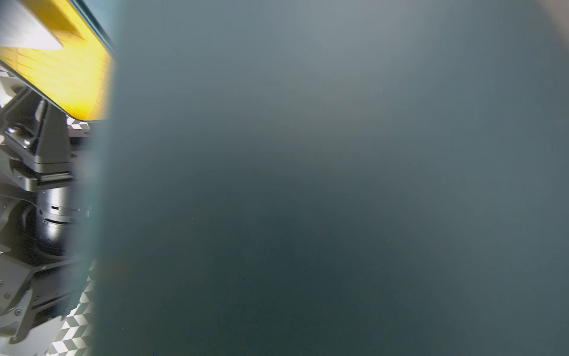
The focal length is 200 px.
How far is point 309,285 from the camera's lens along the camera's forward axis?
59 millimetres

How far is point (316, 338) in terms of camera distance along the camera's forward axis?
58mm

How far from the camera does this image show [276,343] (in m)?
0.06
